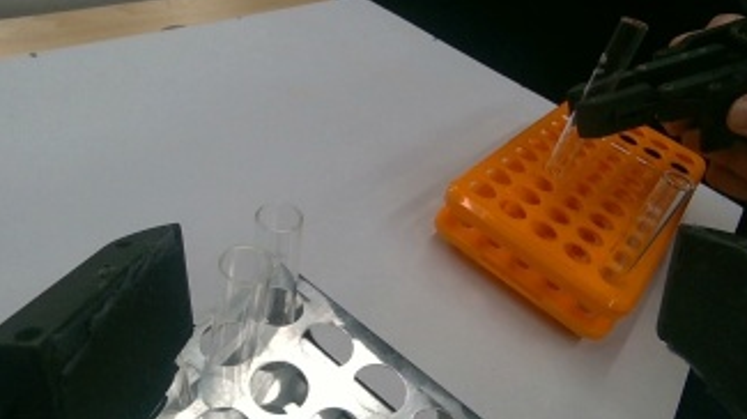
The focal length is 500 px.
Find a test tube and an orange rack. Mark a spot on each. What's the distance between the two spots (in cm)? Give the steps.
Test tube: pixel (279, 217), depth ≈ 15.7 cm
Orange rack: pixel (538, 224), depth ≈ 30.1 cm
Difference across the image ≈ 13.1 cm
Depth difference = 30.1 − 15.7 = 14.4 cm
Total distance = √(difference across the image² + depth difference²) = √(13.1² + 14.4²) = 19.5 cm
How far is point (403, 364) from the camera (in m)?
0.176
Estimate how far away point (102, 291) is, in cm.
6.9
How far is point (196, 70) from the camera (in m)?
0.422
